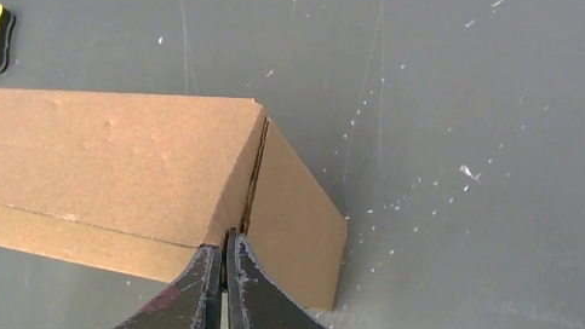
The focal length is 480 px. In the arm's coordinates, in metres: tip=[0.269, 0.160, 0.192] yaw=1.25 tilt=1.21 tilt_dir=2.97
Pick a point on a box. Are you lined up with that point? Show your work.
Box: pixel (119, 182)
Going straight down, the gripper lands at: (289, 270)
Gap right in the image ≈ -0.033 m
Gap up in the image ≈ 0.021 m
Image right, in the arm's axes = (cos(yaw), sin(yaw)) = (cos(1.25), sin(1.25)) = (0.315, 0.949)
Image up, in the arm's axes = (-sin(yaw), cos(yaw)) = (-0.949, 0.315)
Move = gap right × image right + gap up × image up = -0.033 × (0.315, 0.949) + 0.021 × (-0.949, 0.315) = (-0.030, -0.025) m
New position = tip + move = (0.269, 0.160) + (-0.030, -0.025) = (0.239, 0.135) m
Distance to move = √((-0.030)² + (-0.025)²) = 0.039 m
Lined up (within 0.02 m)? 0.039 ≥ 0.02, so no
